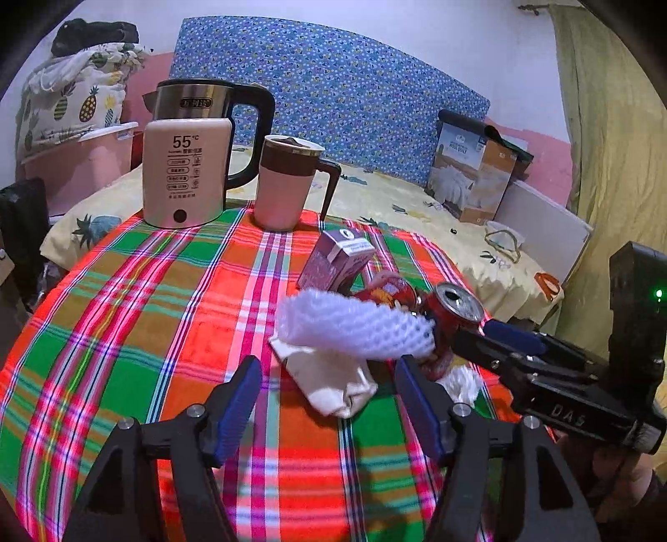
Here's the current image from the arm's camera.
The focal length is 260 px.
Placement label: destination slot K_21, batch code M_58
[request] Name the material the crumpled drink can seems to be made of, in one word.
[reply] Metal
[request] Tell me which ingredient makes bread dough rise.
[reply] Yeast
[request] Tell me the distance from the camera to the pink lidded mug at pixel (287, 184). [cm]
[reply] 32.8
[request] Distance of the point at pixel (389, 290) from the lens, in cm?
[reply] 22.9
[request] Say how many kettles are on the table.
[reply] One kettle
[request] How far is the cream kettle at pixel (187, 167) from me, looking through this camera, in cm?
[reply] 27.1
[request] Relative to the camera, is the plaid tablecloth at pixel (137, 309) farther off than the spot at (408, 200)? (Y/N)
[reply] N
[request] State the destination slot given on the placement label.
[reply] K_21
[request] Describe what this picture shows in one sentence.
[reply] A gripper reaches over a plaid-covered table holding a kettle, a lidded mug and a cluster of small items, with a bed behind it.
